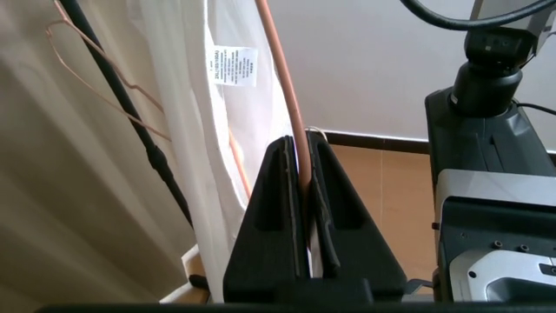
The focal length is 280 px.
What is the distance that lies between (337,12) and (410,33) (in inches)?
12.55

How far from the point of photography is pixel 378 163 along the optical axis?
160.1 centimetres

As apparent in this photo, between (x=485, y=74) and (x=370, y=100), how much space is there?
1045 mm

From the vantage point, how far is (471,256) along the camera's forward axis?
0.345 meters

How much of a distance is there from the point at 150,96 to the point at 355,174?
1149 mm

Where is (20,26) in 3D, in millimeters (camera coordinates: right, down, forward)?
(-456, -231, 495)

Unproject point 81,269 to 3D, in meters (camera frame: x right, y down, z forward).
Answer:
(-0.499, 0.290, 0.709)

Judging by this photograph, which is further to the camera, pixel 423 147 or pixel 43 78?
pixel 423 147

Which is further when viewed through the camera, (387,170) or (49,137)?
(387,170)

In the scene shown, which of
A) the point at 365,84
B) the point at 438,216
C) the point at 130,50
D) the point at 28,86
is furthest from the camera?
the point at 365,84

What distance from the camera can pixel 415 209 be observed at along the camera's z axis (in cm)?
137.6

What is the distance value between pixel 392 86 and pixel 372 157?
0.454m

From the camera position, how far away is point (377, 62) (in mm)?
1288

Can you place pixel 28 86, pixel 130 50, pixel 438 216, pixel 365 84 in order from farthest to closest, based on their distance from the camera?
pixel 365 84 > pixel 130 50 > pixel 28 86 > pixel 438 216

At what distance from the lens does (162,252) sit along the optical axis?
3.394 feet

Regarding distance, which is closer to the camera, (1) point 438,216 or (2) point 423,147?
(1) point 438,216

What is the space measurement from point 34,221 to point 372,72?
4.390ft

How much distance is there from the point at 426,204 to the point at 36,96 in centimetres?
152.4

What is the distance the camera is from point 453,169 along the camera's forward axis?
0.409m

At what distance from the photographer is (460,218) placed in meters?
0.382

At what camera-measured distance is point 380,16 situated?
3.788 ft

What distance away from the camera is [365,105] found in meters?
1.472

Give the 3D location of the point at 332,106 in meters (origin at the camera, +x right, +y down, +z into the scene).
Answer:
(0.315, -0.278, 1.569)
